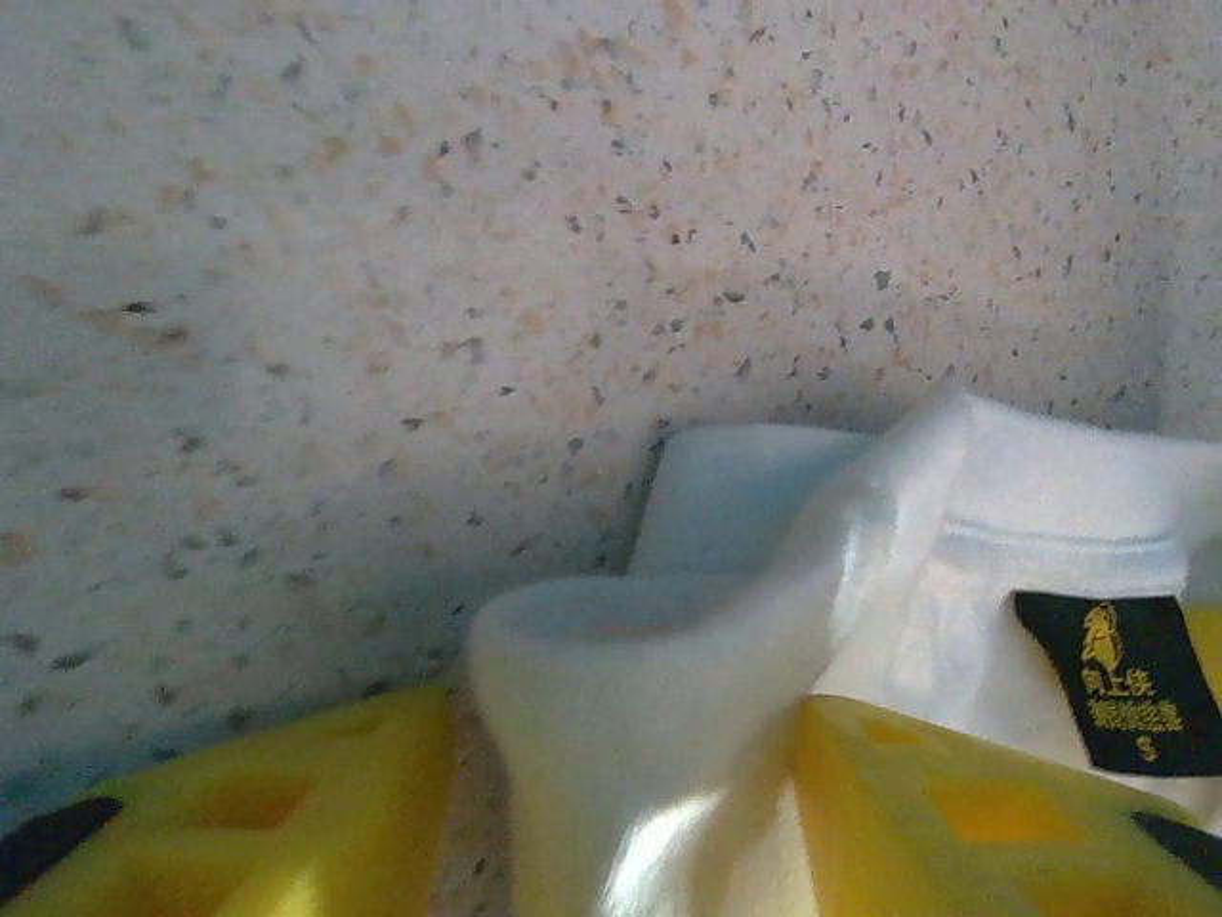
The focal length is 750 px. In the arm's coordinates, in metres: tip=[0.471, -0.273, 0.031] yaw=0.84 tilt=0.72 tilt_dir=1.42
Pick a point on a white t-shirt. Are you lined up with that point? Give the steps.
White t-shirt: pixel (640, 709)
Spot straight below the gripper: (621, 730)
Gap right in the image ≈ -0.005 m, after correcting for the viewing angle (in raw pixels, the point is right of the landing spot)
Gap up in the image ≈ 0.009 m
Image right, in the arm's axes = (cos(yaw), sin(yaw)) = (cos(0.84), sin(0.84)) = (0.667, 0.745)
Image up, in the arm's axes = (-sin(yaw), cos(yaw)) = (-0.745, 0.667)
Move = gap right · image right + gap up · image up = -0.005 · (0.667, 0.745) + 0.009 · (-0.745, 0.667) = (-0.010, 0.002) m
Target = tip + move = (0.471, -0.273) + (-0.010, 0.002) = (0.461, -0.271) m
Distance to move = √((-0.010)² + 0.002²) = 0.010 m
Lined up (within 0.02 m)? 0.010 < 0.02, so yes
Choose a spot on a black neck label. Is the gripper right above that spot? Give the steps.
Black neck label: pixel (1117, 679)
Spot straight below the gripper: (621, 730)
Gap right in the image ≈ 0.098 m
Gap up in the image ≈ -0.010 m, after correcting for the viewing angle (in raw pixels, the point is above the landing spot)
Image right, in the arm's axes = (cos(yaw), sin(yaw)) = (cos(0.84), sin(0.84)) = (0.667, 0.745)
Image up, in the arm's axes = (-sin(yaw), cos(yaw)) = (-0.745, 0.667)
Move = gap right · image right + gap up · image up = 0.098 · (0.667, 0.745) + (-0.010) · (-0.745, 0.667) = (0.073, 0.066) m
Target = tip + move = (0.471, -0.273) + (0.073, 0.066) = (0.544, -0.207) m
Distance to move = √(0.073² + 0.066²) = 0.098 m
Lined up (within 0.02 m)? 0.098 ≥ 0.02, so no
